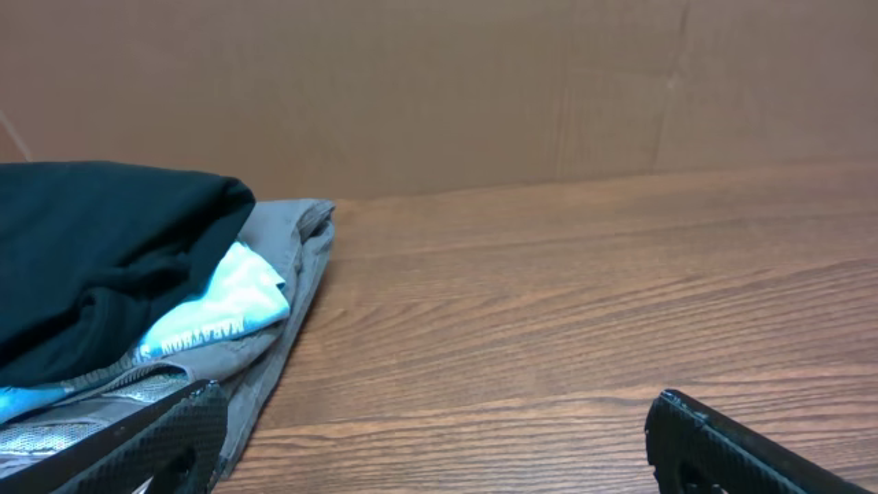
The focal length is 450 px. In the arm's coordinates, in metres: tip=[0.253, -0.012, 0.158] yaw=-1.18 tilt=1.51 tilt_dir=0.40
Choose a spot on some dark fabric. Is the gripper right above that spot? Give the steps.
Dark fabric: at (120, 231)
Spot straight below the gripper: below the image
Error right in the image ≈ -0.209 m
Error up in the image ≈ 0.184 m
Image right, in the arm's axes = (cos(yaw), sin(yaw)) = (cos(-1.18), sin(-1.18)) = (0.381, -0.925)
Image up, in the arm's axes = (-sin(yaw), cos(yaw)) = (0.925, 0.381)
Move = error right × image right + error up × image up = -0.209 × (0.381, -0.925) + 0.184 × (0.925, 0.381) = (0.091, 0.263) m
Target = tip + move = (0.253, -0.012) + (0.091, 0.263) = (0.344, 0.251) m
Distance to move = √(0.091² + 0.263²) = 0.278 m
Lined up (within 0.02 m)? 0.278 ≥ 0.02, so no
